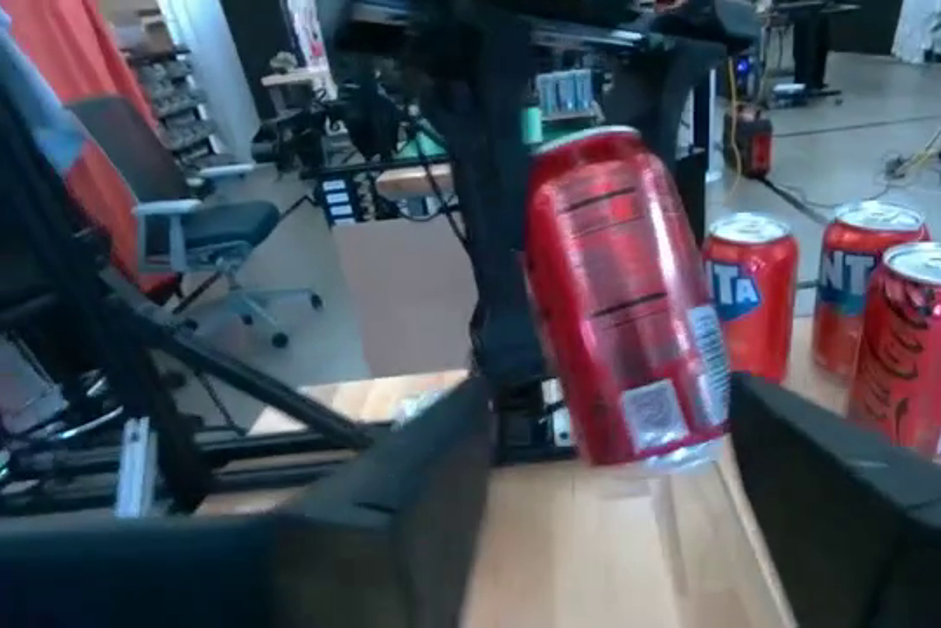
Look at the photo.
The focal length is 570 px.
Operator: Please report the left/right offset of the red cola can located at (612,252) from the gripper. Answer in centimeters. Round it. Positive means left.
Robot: -1
